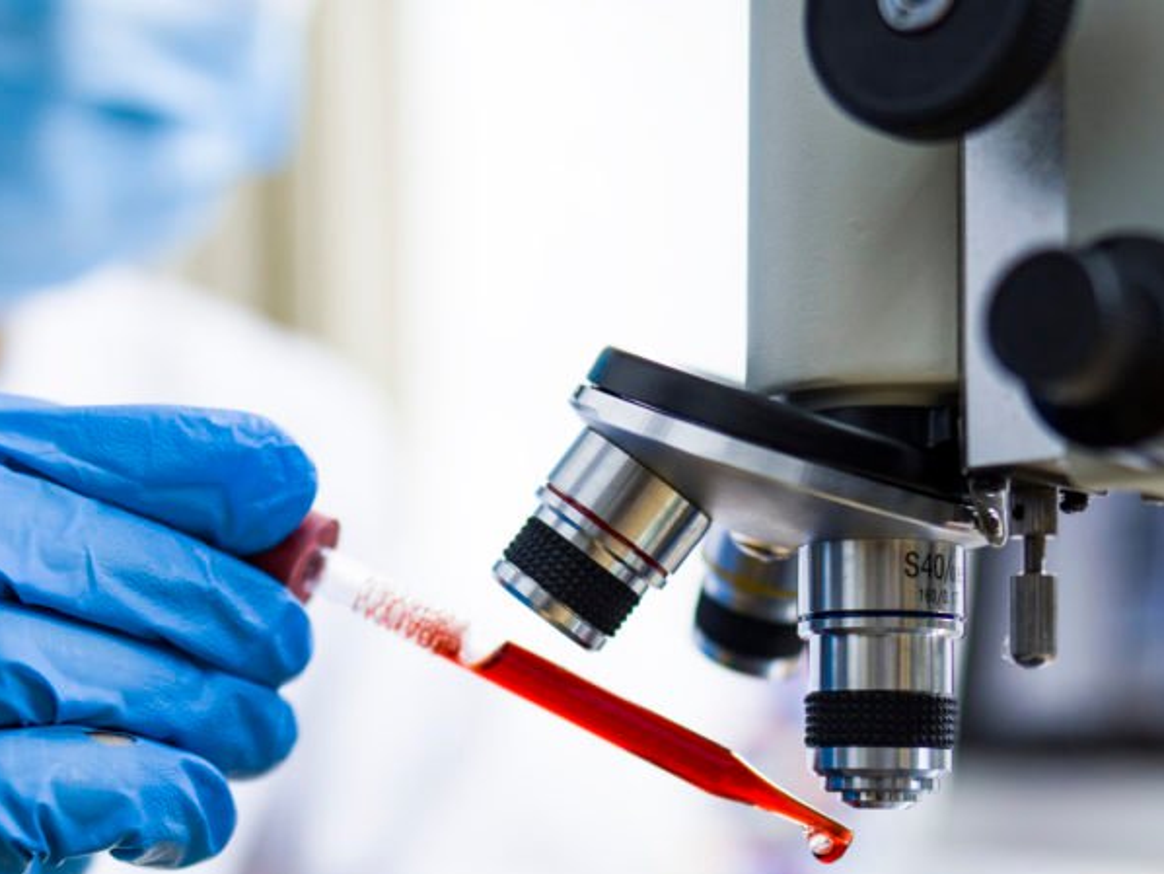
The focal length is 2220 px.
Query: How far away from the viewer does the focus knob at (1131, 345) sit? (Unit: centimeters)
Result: ~26.6 centimeters
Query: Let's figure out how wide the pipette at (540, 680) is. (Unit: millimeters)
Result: ~6 millimeters
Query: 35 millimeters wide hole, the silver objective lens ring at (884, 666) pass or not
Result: yes
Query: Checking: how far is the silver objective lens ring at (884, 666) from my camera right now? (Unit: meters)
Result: ~0.300 meters
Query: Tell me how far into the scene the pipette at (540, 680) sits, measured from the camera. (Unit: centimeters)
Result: ~33.3 centimeters
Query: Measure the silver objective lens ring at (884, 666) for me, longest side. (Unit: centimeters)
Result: ~3.6 centimeters
